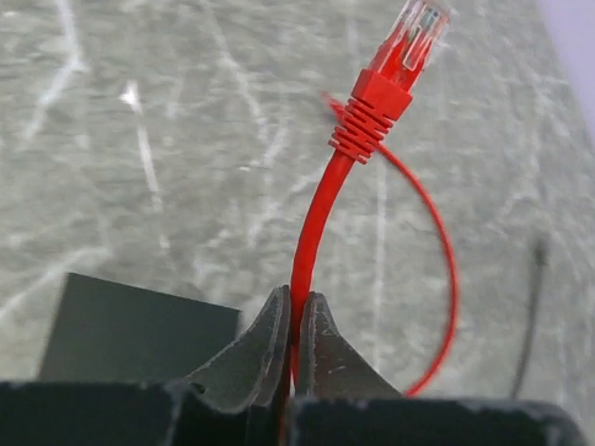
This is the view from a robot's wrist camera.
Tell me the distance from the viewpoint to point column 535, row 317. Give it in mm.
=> ~460 millimeters
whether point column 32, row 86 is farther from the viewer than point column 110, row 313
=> yes
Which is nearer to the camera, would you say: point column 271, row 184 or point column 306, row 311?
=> point column 306, row 311
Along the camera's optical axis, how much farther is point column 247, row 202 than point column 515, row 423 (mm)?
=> ~322 millimeters
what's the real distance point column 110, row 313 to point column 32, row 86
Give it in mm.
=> ~157 millimeters
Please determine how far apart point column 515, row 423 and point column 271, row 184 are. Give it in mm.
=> ~341 millimeters
